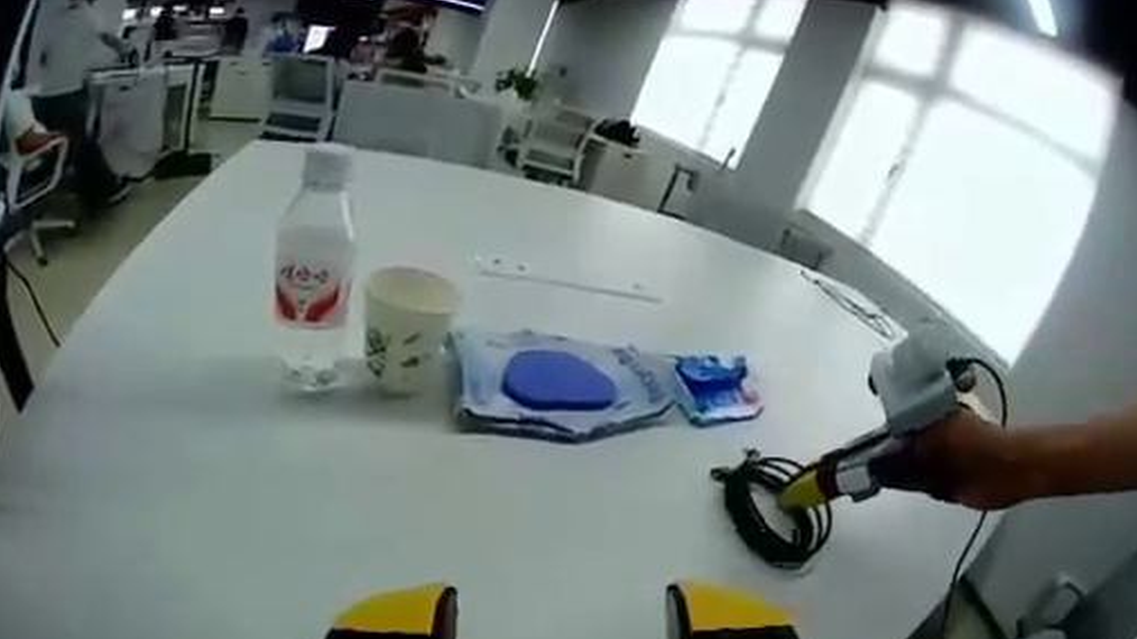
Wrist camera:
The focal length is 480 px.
Estimate the actual length of the paper cup.
=> The estimate for the length of the paper cup is 97mm.
Depth check: which is nearer the camera, the paper cup or the blue disc?
=> Comparing the paper cup with the blue disc, the nearer to the camera is the paper cup.
